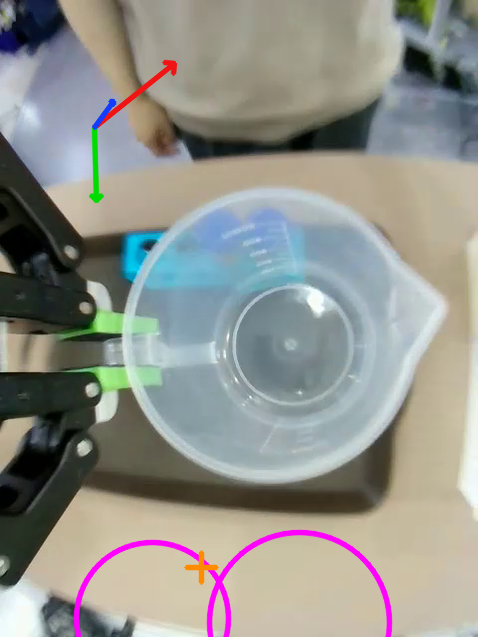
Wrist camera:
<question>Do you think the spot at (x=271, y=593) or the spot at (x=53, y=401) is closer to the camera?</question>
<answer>the spot at (x=53, y=401)</answer>
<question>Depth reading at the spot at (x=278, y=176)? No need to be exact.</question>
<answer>379 mm</answer>
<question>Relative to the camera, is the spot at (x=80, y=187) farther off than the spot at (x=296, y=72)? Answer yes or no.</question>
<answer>yes</answer>
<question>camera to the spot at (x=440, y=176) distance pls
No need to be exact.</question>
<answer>345 mm</answer>
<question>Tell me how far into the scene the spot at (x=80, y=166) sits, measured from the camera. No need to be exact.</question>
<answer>1522 mm</answer>
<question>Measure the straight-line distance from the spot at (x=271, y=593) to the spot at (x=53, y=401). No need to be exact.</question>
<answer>392 mm</answer>
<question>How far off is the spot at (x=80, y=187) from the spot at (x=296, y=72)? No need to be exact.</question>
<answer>308 mm</answer>
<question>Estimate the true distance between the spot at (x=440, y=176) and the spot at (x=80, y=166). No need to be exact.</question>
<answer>1634 mm</answer>
